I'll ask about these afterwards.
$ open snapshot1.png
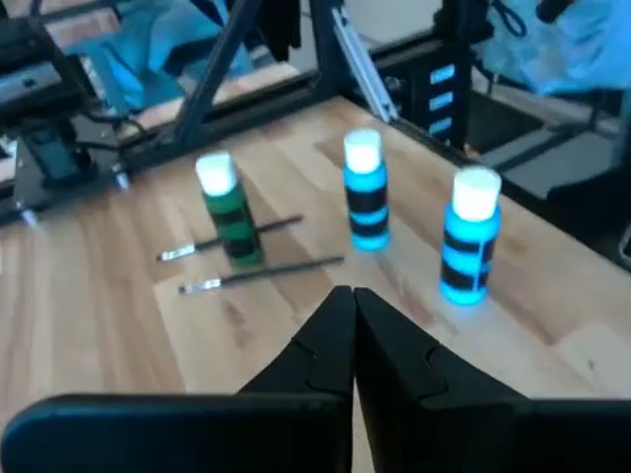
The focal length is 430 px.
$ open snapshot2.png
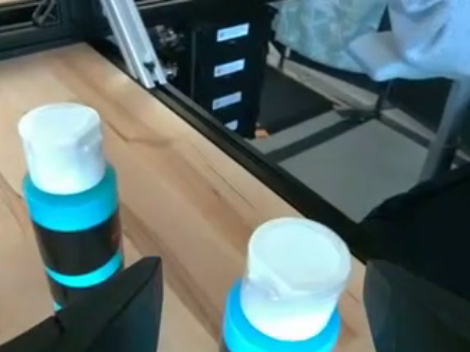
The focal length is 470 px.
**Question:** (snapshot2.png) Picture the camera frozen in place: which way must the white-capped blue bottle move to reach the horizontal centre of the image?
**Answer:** right

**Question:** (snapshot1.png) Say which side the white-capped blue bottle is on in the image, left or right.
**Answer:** right

